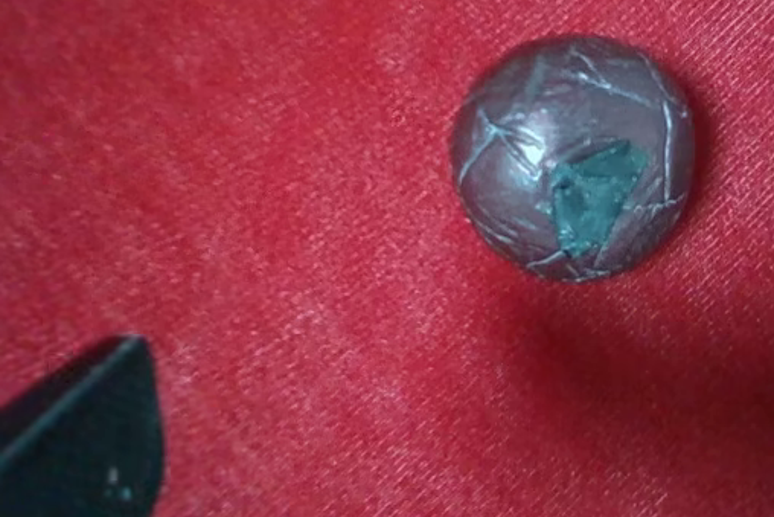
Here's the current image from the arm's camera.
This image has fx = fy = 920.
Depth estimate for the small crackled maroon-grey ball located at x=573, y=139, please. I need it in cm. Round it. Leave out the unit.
19

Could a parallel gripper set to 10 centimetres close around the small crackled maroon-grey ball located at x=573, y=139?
Yep.

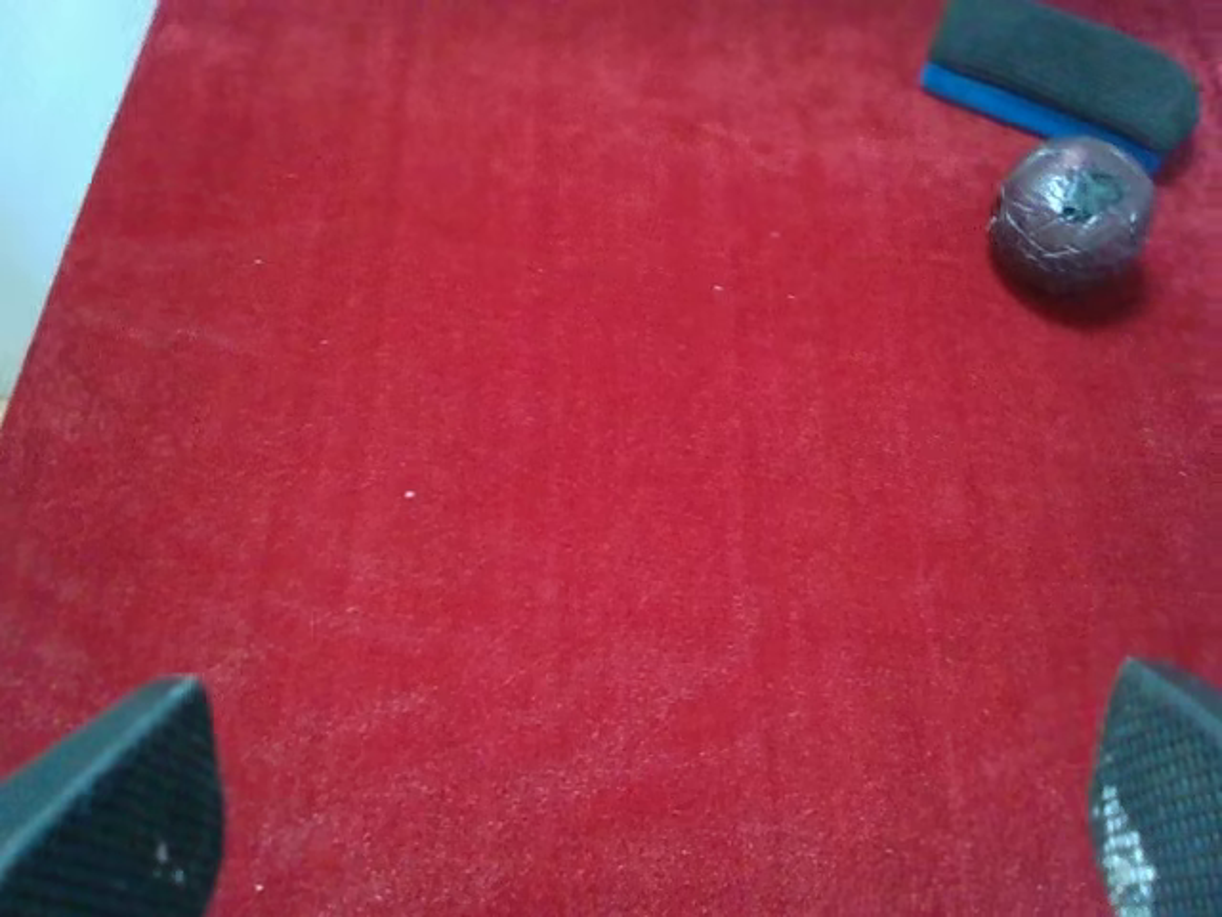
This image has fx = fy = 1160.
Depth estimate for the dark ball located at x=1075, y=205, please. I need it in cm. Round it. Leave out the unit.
43

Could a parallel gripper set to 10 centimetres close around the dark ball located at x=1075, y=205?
Yep.

